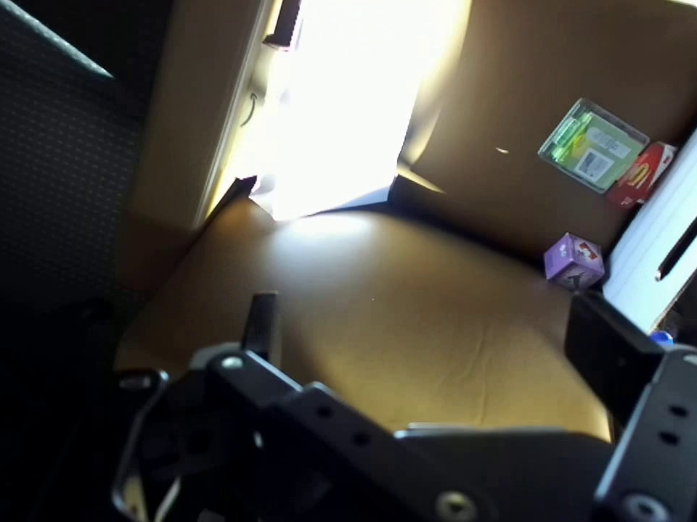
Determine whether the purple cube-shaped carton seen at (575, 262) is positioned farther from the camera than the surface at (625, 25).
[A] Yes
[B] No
[A]
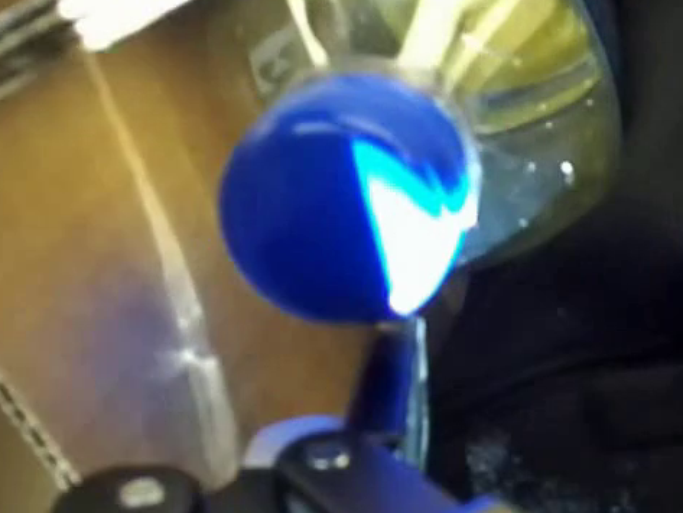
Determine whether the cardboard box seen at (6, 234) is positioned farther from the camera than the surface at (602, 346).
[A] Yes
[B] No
[B]
